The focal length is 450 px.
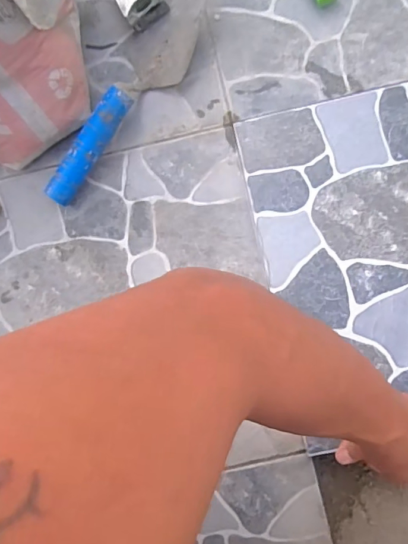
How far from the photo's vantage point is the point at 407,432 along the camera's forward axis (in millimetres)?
346

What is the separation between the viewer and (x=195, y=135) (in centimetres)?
54.9

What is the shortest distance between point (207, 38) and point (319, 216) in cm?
26.4

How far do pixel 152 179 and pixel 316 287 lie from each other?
235 millimetres

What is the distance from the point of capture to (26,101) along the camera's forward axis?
0.494m

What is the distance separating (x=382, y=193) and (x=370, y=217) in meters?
0.031

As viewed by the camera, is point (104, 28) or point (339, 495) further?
point (104, 28)

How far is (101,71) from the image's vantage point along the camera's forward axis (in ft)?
1.870

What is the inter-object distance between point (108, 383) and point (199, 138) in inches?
18.11

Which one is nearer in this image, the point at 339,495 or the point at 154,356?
the point at 154,356

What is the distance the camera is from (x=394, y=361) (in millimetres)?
500

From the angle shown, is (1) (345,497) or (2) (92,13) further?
(2) (92,13)

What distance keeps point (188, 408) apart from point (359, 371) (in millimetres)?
163

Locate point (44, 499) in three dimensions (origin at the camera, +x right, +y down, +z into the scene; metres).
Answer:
(-0.037, 0.052, 0.101)

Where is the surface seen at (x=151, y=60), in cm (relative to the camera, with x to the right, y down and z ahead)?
(-6.5, -25.9, 55.4)

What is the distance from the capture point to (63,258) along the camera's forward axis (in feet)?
1.783

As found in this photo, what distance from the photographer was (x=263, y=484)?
50.1 cm

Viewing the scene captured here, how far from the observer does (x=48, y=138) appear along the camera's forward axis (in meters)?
0.524

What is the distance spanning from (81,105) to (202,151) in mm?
153

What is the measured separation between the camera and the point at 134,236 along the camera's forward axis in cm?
54.2

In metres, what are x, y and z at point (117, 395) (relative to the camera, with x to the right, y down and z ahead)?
(-0.026, 0.036, 0.131)

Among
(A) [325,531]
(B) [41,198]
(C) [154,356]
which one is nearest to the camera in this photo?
(C) [154,356]

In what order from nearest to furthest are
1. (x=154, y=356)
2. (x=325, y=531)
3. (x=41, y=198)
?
1. (x=154, y=356)
2. (x=325, y=531)
3. (x=41, y=198)
